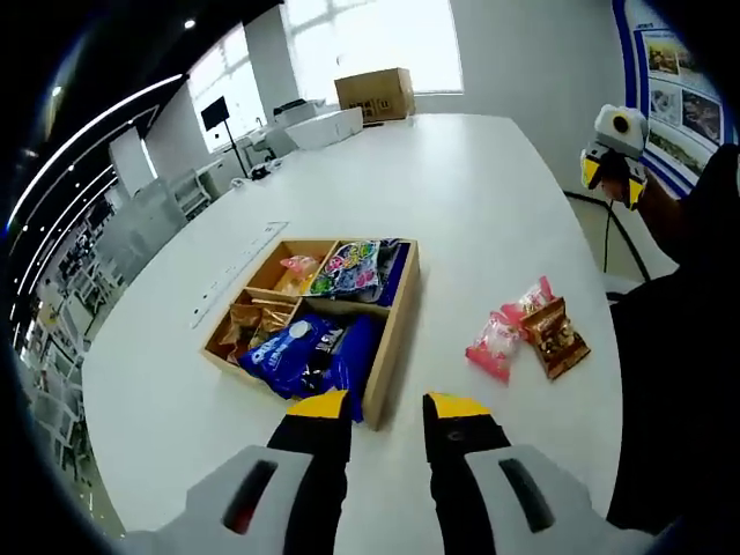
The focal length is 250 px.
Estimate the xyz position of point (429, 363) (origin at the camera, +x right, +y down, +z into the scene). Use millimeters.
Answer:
(43, 78, 216)

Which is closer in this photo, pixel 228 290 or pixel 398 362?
pixel 398 362

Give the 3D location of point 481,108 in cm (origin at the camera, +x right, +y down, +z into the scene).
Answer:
(86.0, -151.4, 160.2)

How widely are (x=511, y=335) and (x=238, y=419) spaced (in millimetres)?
287

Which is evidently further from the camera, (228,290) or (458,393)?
(228,290)

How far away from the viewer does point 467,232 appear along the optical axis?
0.347 metres

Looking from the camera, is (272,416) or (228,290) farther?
(228,290)

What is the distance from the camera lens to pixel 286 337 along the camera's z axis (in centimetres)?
18.3

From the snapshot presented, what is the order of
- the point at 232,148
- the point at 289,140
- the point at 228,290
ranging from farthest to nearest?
the point at 232,148 → the point at 289,140 → the point at 228,290

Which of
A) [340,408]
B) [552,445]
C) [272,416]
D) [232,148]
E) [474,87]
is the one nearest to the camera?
[340,408]

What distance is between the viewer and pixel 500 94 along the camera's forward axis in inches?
56.48

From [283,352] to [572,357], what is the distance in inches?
10.37

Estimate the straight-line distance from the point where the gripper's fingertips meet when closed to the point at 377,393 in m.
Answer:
0.060

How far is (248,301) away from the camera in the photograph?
0.890ft

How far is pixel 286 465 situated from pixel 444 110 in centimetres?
240.7

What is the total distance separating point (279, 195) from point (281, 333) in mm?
553

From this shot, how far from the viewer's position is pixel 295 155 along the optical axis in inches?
39.77

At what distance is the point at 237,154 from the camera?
256.4cm

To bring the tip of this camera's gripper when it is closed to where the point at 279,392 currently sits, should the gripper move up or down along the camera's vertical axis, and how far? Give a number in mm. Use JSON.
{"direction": "down", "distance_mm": 28}

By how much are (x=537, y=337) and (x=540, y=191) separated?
0.387 metres

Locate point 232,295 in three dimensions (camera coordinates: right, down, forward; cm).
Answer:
(-24.1, 2.3, 33.5)

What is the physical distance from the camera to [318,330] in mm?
201

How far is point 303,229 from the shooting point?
1.432 ft

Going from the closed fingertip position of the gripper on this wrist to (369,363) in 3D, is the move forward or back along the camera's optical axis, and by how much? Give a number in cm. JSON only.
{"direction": "forward", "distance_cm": 5.6}

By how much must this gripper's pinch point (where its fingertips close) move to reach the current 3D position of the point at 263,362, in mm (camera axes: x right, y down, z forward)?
(-85, 9, 29)

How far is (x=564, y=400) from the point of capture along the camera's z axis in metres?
0.156

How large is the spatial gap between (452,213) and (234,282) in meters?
0.393
